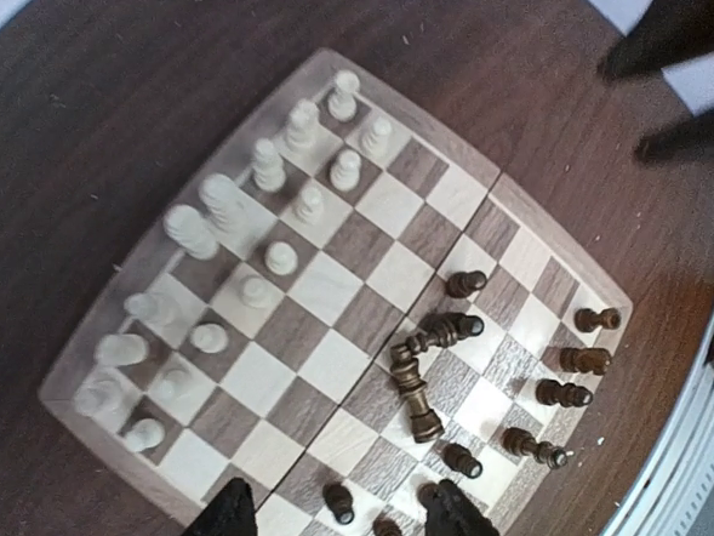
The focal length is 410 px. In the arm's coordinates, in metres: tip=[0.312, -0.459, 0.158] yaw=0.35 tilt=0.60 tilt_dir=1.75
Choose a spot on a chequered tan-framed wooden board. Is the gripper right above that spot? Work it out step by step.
Chequered tan-framed wooden board: pixel (292, 410)
Spot straight below the gripper: (313, 423)
Error right in the image ~ -0.012 m
Error up in the image ~ 0.006 m
Image right, in the arm's axes = (cos(yaw), sin(yaw)) = (cos(0.35), sin(0.35)) = (0.939, 0.343)
Image up, in the arm's axes = (-sin(yaw), cos(yaw)) = (-0.343, 0.939)
Move = error right * image right + error up * image up = -0.012 * (0.939, 0.343) + 0.006 * (-0.343, 0.939) = (-0.013, 0.002) m
Goal = tip + move = (0.312, -0.459) + (-0.013, 0.002) = (0.299, -0.457) m
Distance to move = sqrt((-0.013)**2 + 0.002**2) = 0.013 m
Lined up (within 0.02 m)? 0.013 < 0.02, so yes
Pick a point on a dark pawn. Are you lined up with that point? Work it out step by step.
Dark pawn: pixel (338, 497)
Spot straight below the gripper: (313, 423)
Error right in the image ~ 0.013 m
Error up in the image ~ -0.041 m
Image right, in the arm's axes = (cos(yaw), sin(yaw)) = (cos(0.35), sin(0.35)) = (0.939, 0.343)
Image up, in the arm's axes = (-sin(yaw), cos(yaw)) = (-0.343, 0.939)
Move = error right * image right + error up * image up = 0.013 * (0.939, 0.343) + (-0.041) * (-0.343, 0.939) = (0.026, -0.034) m
Goal = tip + move = (0.312, -0.459) + (0.026, -0.034) = (0.338, -0.493) m
Distance to move = sqrt(0.026**2 + (-0.034)**2) = 0.043 m
Lined up (within 0.02 m)? 0.043 >= 0.02, so no
